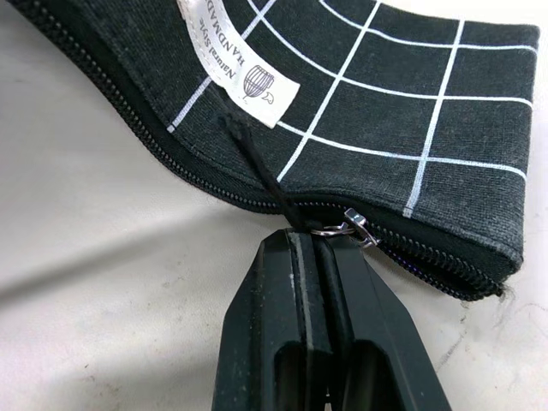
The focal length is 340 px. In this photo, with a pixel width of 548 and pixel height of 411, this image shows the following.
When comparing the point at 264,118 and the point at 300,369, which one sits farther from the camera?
the point at 264,118

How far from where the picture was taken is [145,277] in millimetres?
101

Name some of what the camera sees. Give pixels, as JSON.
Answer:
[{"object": "zipper cord", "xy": [258, 172]}]

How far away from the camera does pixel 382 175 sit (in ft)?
0.33

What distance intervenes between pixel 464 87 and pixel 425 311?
0.281 feet

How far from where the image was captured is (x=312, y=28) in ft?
0.45

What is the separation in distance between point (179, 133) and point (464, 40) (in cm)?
13.2

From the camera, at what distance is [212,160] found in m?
0.10

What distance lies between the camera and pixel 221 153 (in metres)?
0.10

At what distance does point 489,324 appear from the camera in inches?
4.14

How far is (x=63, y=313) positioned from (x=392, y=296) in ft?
0.29

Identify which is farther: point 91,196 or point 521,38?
point 521,38

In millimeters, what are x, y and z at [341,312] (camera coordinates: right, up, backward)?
(13, -20, -62)

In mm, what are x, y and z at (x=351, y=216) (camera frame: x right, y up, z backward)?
(22, -3, -93)

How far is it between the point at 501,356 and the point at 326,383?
0.07 meters

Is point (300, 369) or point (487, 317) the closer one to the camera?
point (300, 369)

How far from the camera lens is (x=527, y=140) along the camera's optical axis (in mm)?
109

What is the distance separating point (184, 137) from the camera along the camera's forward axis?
97mm
